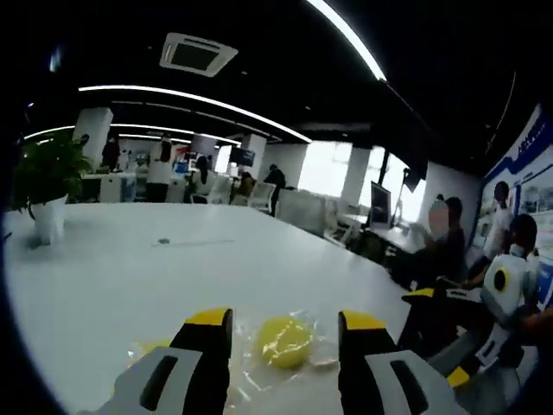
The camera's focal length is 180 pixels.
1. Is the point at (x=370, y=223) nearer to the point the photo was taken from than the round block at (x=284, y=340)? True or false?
false
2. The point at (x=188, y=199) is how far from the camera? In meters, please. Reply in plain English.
2.65 m.
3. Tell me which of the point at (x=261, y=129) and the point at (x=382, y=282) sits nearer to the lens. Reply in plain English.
The point at (x=382, y=282).
